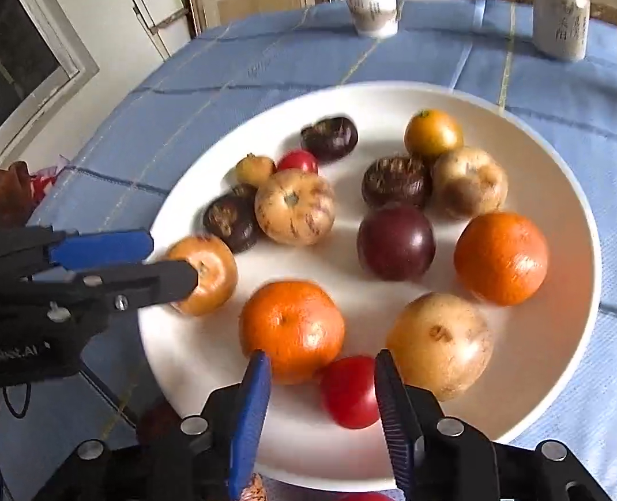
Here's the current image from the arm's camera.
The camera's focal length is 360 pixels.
The range offset of pixel (x=407, y=162) beyond pixel (x=432, y=360) is seventy-six millimetres.
Measured from the camera, pixel (x=195, y=352) is one hundred eighty-one millimetres away.
Measured from the camera, the farther of pixel (x=155, y=63) and pixel (x=110, y=135) is pixel (x=155, y=63).
The distance separating pixel (x=432, y=360) and pixel (x=155, y=63) is roughly one thousand five hundred ninety-nine millimetres.
The camera sees pixel (x=402, y=372) at a depth of one hundred thirty-one millimetres.
Seen from the camera, pixel (x=25, y=316) lies at a depth of seventy-six millimetres.
